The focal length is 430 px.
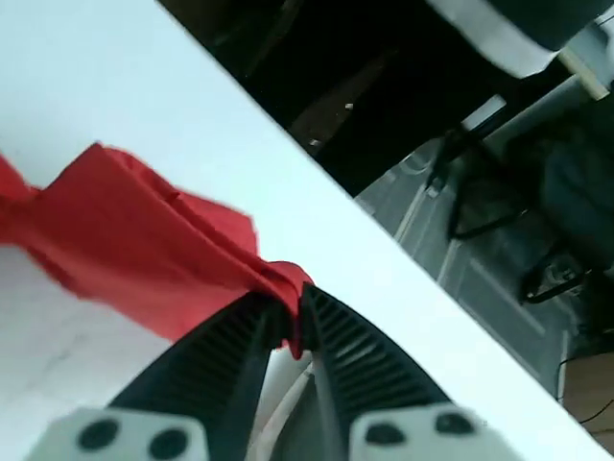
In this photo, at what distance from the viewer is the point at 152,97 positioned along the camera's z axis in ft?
1.372

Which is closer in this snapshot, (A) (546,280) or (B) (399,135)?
(B) (399,135)

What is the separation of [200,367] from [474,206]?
1.956 meters

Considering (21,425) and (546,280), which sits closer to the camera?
(21,425)

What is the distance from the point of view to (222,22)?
147.6 cm

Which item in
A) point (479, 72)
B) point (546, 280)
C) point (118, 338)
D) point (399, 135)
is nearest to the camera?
point (118, 338)

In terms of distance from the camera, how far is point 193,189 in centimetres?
39.8

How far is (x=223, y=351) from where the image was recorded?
0.100 m

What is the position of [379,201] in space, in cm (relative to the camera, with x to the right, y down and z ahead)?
(22.4, -10.8, 156.7)

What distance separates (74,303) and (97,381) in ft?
0.189

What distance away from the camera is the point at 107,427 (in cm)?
7.3

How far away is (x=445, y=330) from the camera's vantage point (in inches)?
19.23

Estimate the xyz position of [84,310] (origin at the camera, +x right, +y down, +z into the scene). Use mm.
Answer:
(-165, 57, 309)

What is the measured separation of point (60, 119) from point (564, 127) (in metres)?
1.948

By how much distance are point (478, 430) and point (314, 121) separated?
131.6cm

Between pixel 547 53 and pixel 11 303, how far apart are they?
2.504 feet

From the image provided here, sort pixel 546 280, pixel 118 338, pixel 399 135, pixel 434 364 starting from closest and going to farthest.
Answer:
1. pixel 118 338
2. pixel 434 364
3. pixel 399 135
4. pixel 546 280

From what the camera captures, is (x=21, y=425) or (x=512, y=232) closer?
(x=21, y=425)

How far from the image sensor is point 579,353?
6.040 ft

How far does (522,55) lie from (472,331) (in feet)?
1.495

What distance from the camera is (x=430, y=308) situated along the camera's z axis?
0.492 metres

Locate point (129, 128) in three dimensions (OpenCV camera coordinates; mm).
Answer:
(-169, -92, 391)

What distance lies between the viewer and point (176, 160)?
40.2cm
